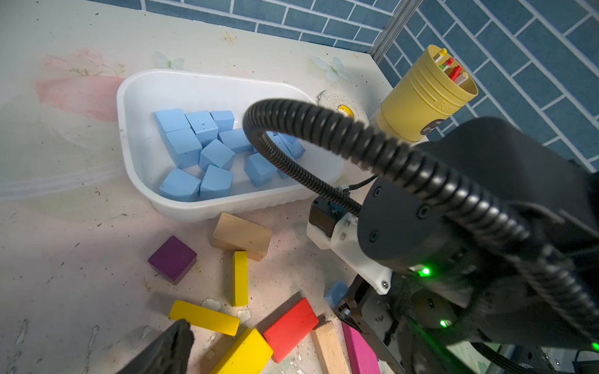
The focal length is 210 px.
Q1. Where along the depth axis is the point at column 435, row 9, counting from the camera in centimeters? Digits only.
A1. 60.1

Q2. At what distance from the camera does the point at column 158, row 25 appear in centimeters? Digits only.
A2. 36.4

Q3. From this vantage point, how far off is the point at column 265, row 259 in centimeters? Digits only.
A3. 25.0

